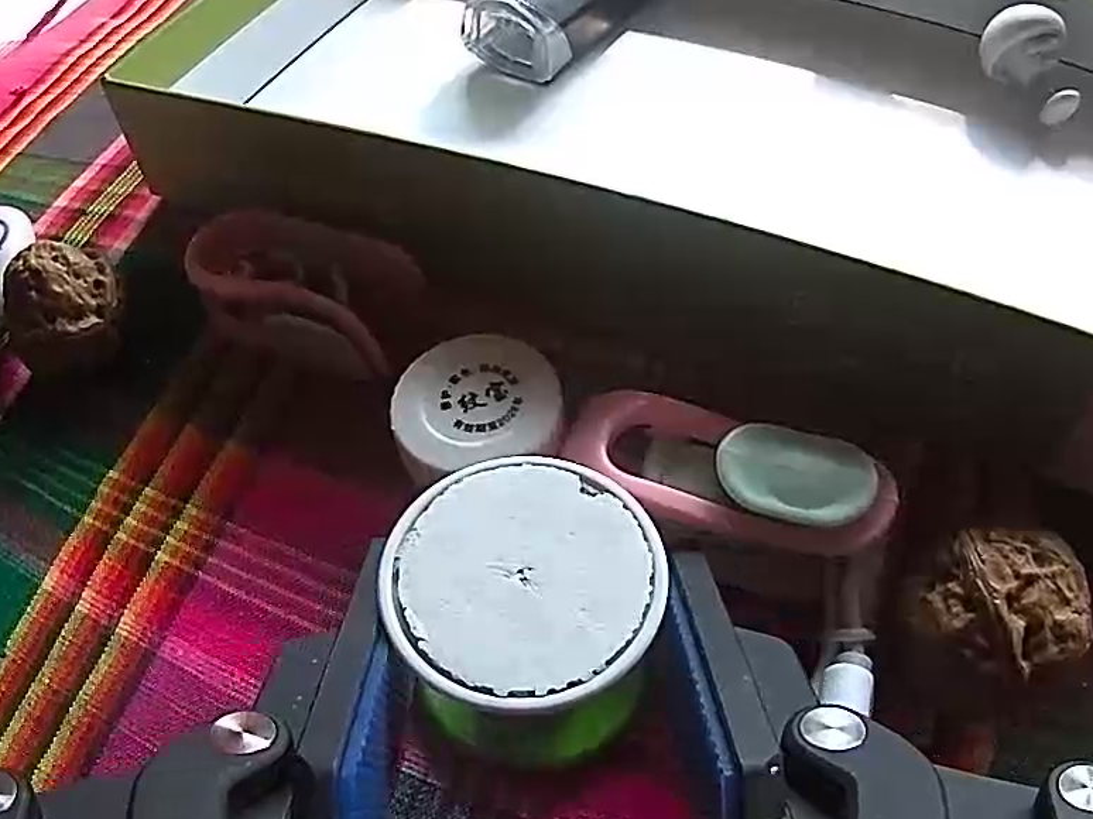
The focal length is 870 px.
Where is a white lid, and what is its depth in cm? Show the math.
Pixel: (526, 582)
Edge pixels: (377, 586), (667, 586)
Apparent span = 667 - 377 = 290 px
True span ≈ 3.4 cm
Distance = focal length * true span / apparent span = 870 * 3.4 / 290 = 10.2 cm
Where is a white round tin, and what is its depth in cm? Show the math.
Pixel: (479, 405)
Edge pixels: (390, 422), (560, 381)
Apparent span = sqrt((560 - 390)^2 + (422 - 381)^2) = 175 px
True span ≈ 2.7 cm
Distance = focal length * true span / apparent span = 870 * 2.7 / 175 = 13.4 cm
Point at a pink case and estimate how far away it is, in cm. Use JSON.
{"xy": [759, 483], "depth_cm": 11.5}
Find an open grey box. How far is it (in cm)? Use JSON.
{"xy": [674, 278], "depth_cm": 13.9}
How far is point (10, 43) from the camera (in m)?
0.289
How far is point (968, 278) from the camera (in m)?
0.160
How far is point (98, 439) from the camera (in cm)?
15.8
